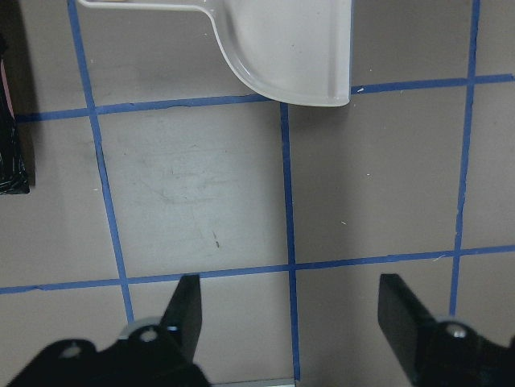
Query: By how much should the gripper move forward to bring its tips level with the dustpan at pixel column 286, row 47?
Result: Estimated 330 millimetres.
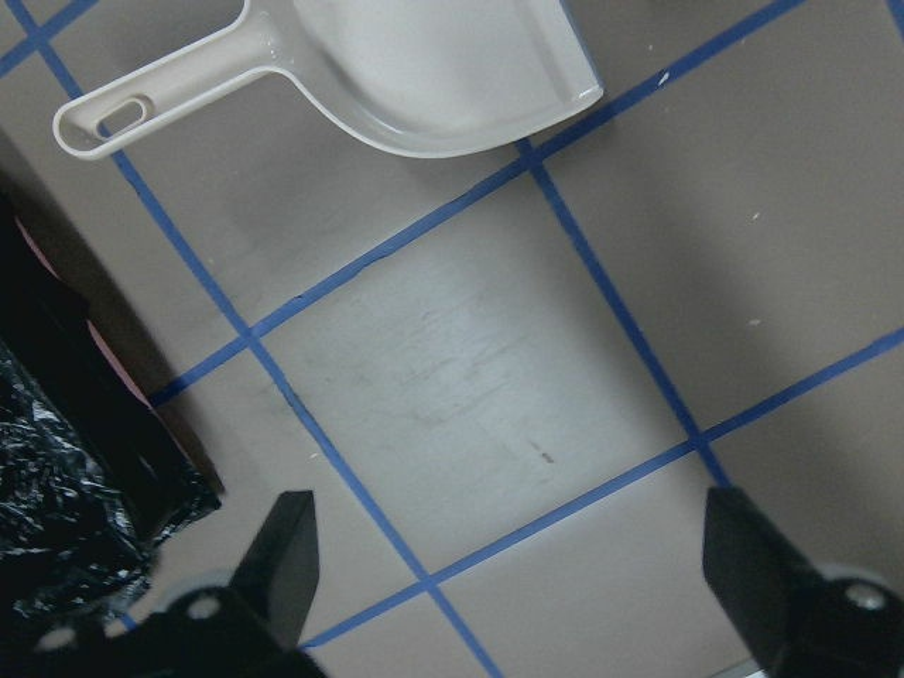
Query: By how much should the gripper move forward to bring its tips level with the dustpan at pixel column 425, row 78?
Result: Estimated 303 millimetres.
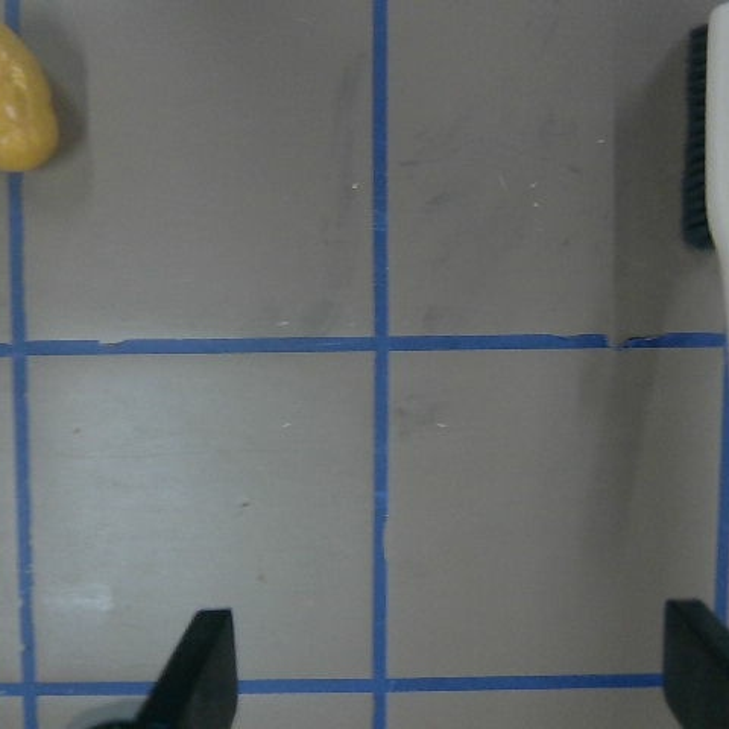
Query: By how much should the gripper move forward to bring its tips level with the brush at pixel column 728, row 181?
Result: Estimated 274 millimetres.
